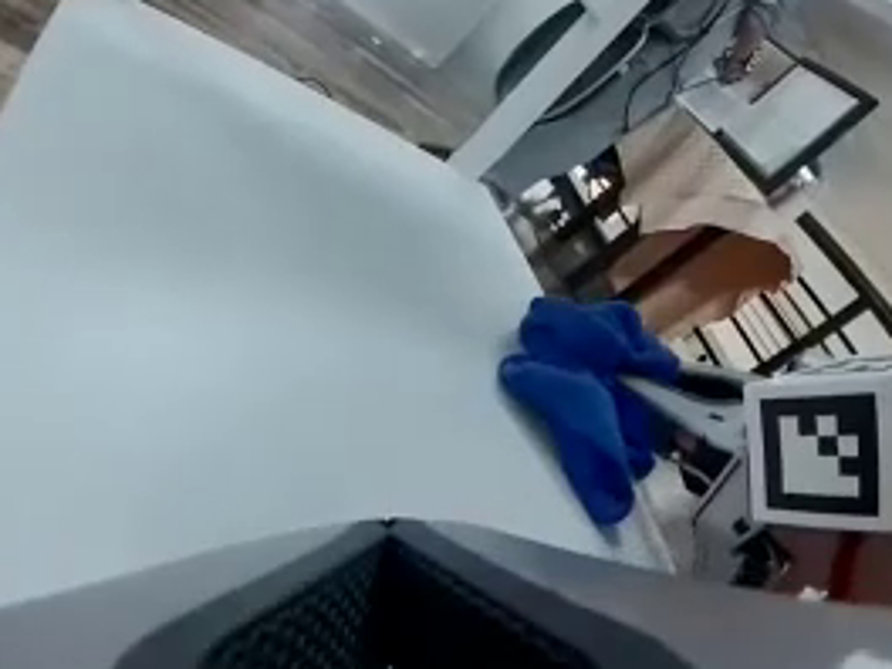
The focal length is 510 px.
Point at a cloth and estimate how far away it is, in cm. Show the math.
Pixel: (576, 346)
Edges: (540, 297), (651, 463)
Span in pixels = √((651 − 540)² + (463 − 297)²) = 200 px
True span ≈ 12.8 cm
Depth = focal length × true span / span in pixels = 510 × 12.8 / 200 = 32.6 cm
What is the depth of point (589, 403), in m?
0.269
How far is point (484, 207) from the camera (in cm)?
46.2
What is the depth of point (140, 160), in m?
0.208
